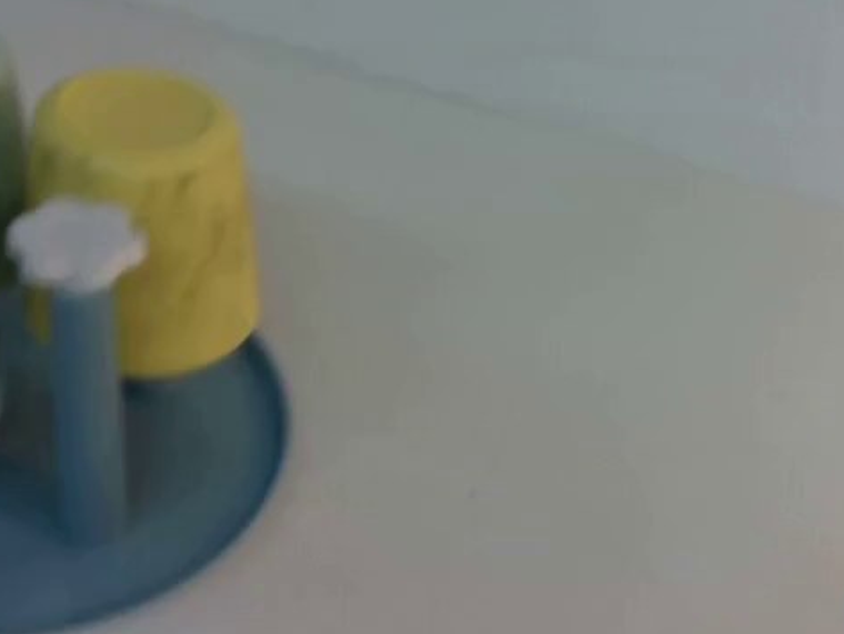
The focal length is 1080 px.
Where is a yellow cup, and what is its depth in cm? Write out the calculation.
Pixel: (147, 141)
Edge pixels: (122, 70), (163, 376)
Size in the image = sqrt((163 - 122)^2 + (376 - 70)^2) = 309 px
True size: about 10.2 cm
Depth = focal length * true size / size in the image = 1080 * 10.2 / 309 = 35.7 cm
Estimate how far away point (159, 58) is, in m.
0.605
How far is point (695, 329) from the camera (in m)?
0.543
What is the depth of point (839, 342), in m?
0.566
